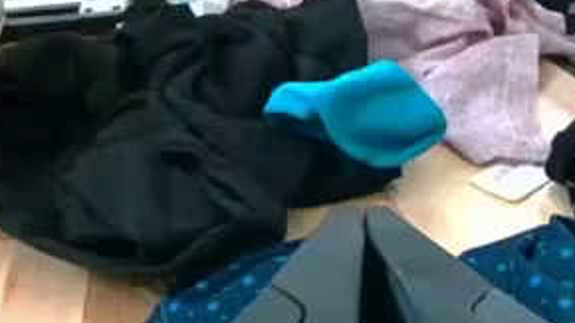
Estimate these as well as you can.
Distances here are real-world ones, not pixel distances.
the point at [429, 135] to the point at [264, 272] straight line:
15.9 cm
how much farther the point at [280, 121] is than the point at [264, 272]:
10.4 cm
the point at [230, 90] depth estimate:
43.8 cm
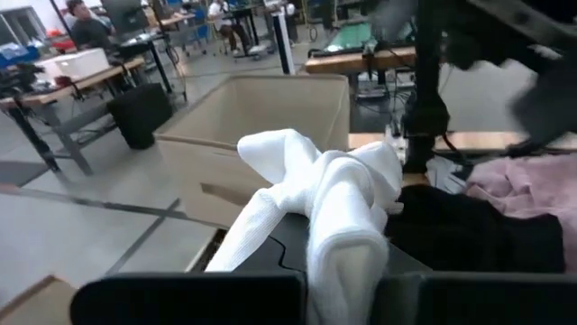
the point at [485, 46] to the point at [473, 277] straight line:
16.9 cm
how much farther the point at [78, 218] is than the point at [271, 167]:
230.5 cm
the point at [492, 137] depth estimate:
69.0 cm
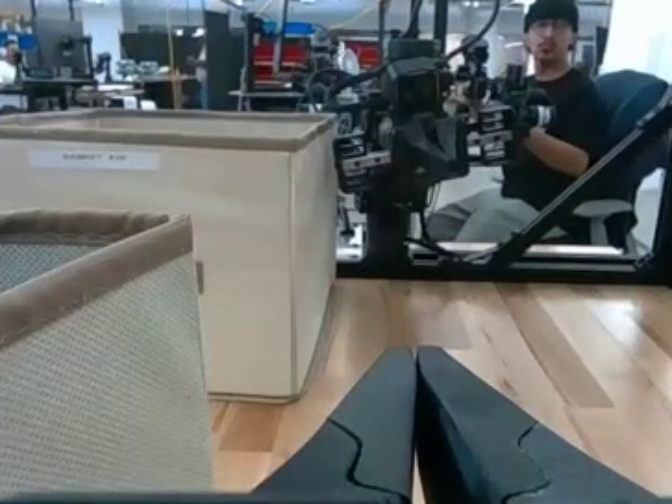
the point at [30, 380] to the point at [602, 378] straight line:
49.3 cm
how much farther the point at [480, 128] is than the point at [150, 186]:
14.6 cm
the point at [30, 380] depth estimate:
13.7 cm
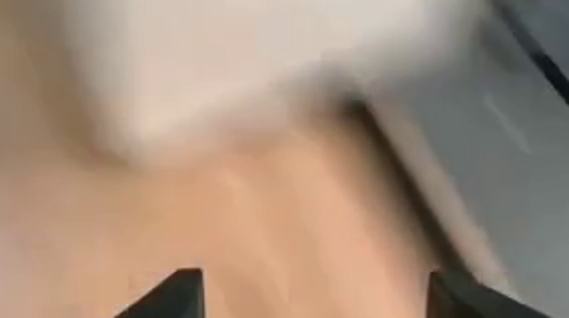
the point at [25, 23] to the point at [197, 125] straight line:
17.0 cm
how much farther the point at [567, 97] is than the point at [197, 125]:
157.7 cm
the point at [247, 169] depth estimate:
47.1 cm
